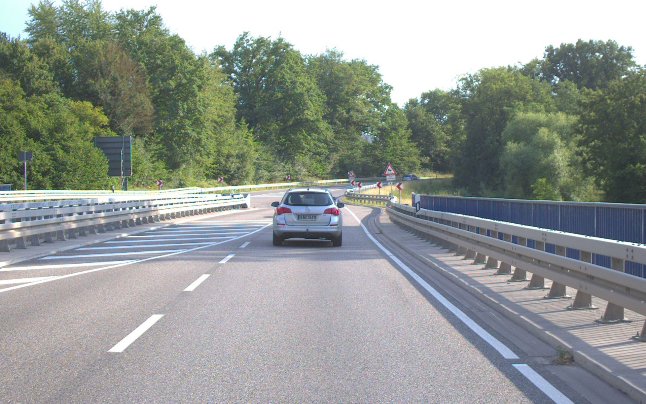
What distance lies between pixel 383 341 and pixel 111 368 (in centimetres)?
291

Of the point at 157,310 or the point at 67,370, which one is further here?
the point at 157,310

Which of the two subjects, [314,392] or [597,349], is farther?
[597,349]

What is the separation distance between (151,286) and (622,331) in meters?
8.10

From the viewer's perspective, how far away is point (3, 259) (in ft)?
71.4

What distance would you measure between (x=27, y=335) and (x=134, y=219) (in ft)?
82.3

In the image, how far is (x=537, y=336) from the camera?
11.7 meters

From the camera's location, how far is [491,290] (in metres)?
16.2

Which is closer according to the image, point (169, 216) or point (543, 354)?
point (543, 354)

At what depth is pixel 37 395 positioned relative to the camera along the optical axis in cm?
828

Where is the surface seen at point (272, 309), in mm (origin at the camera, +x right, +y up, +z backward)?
(-604, -1370, -14263)

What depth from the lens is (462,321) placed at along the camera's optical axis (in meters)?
13.1

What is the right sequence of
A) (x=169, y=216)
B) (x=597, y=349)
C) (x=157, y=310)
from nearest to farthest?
(x=597, y=349)
(x=157, y=310)
(x=169, y=216)

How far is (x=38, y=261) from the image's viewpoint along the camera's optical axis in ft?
73.4

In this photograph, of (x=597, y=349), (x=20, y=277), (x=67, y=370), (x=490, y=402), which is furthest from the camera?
(x=20, y=277)

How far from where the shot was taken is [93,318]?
42.7 ft

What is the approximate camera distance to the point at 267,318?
13.3 metres

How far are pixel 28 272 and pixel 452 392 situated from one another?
1229cm

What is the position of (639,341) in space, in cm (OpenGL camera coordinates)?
(292, -131, -1059)

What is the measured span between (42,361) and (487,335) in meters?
4.55

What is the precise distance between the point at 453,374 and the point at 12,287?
939cm

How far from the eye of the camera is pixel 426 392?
863cm

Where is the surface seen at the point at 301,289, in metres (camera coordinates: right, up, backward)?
(-0.29, -1.34, -17.12)
